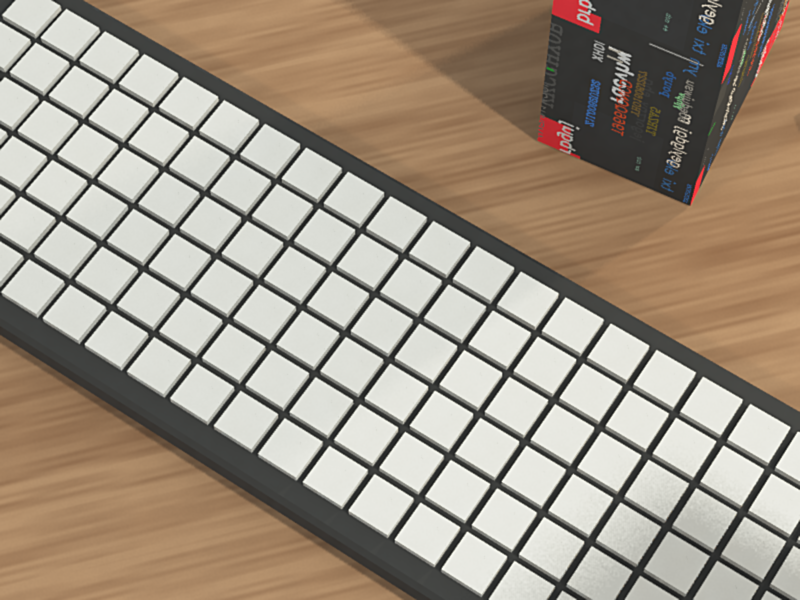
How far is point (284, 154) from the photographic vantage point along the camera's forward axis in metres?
0.751

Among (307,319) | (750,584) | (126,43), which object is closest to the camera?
(750,584)

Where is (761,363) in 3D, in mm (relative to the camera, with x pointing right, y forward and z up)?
(132, 733, -23)

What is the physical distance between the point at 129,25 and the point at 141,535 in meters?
0.217

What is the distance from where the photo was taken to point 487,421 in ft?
2.312

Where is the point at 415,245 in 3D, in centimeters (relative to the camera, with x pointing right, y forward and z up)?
(0.6, 73.3, 2.0)

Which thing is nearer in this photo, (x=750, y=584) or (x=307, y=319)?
(x=750, y=584)

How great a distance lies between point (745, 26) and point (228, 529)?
24.9cm

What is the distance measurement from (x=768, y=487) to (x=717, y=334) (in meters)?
0.072

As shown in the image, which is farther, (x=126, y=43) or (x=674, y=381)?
(x=126, y=43)

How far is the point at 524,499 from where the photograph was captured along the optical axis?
691mm

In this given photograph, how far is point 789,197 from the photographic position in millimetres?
765

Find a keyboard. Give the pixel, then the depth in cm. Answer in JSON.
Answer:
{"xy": [366, 344], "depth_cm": 71.8}

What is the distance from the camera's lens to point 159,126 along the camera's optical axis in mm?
757

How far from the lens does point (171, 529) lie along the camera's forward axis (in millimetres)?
704

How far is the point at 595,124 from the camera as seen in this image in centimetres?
74.7

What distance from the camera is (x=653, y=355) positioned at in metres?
0.713

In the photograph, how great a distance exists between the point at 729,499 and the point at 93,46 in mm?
297
